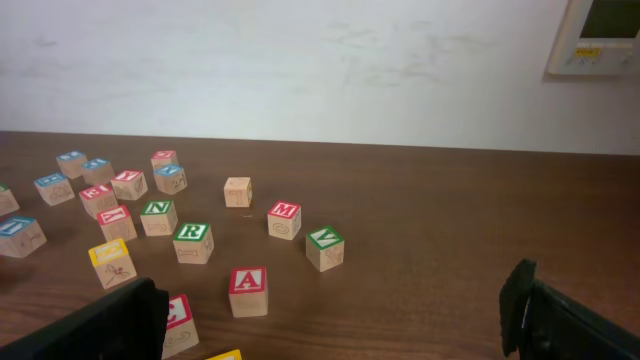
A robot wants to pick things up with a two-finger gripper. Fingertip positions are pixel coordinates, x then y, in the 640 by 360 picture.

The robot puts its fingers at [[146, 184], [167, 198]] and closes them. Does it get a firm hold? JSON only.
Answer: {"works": false, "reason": "slips"}

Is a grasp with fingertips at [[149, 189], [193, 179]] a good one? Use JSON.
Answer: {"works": true}

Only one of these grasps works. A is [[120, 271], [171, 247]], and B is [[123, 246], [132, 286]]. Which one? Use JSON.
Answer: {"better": "B", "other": "finger_hits_object"}

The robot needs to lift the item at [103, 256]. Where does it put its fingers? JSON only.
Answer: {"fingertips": [[86, 281], [143, 258]]}

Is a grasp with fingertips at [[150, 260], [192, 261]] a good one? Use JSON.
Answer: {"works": false, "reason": "finger_hits_object"}

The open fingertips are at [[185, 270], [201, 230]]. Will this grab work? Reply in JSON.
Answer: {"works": true}

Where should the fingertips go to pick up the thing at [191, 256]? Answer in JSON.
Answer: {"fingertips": [[171, 248], [220, 249]]}

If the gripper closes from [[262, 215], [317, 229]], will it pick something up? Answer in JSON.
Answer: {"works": true}

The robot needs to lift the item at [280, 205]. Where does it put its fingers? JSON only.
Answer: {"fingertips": [[266, 221], [306, 231]]}

